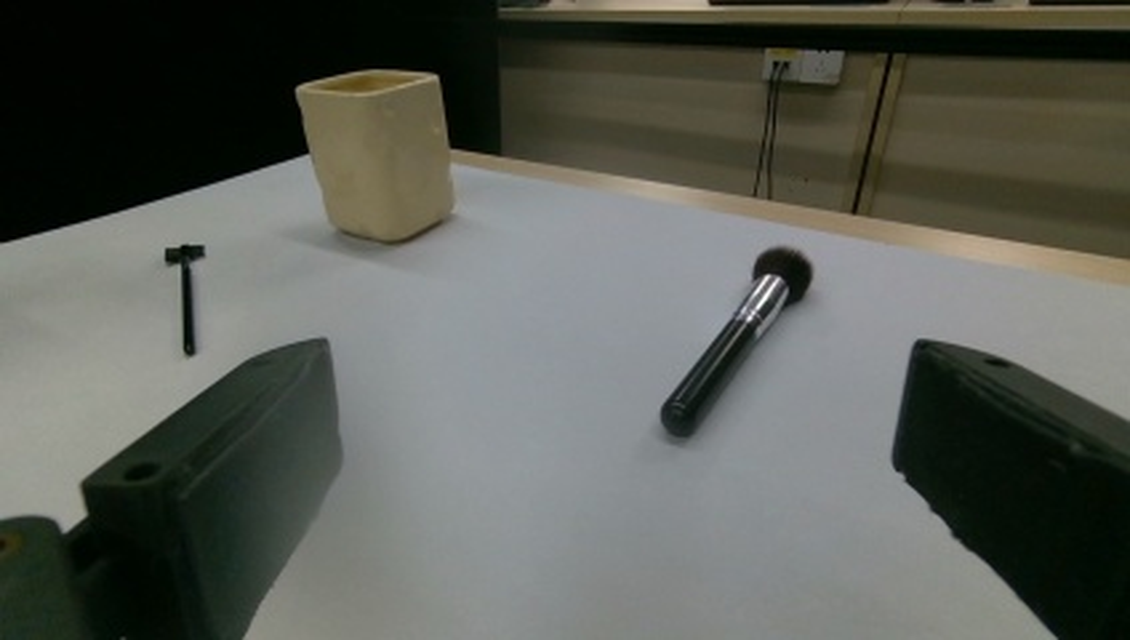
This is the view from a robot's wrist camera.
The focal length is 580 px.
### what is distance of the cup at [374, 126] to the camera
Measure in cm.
38.4 centimetres.

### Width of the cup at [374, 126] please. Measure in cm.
9.6 centimetres.

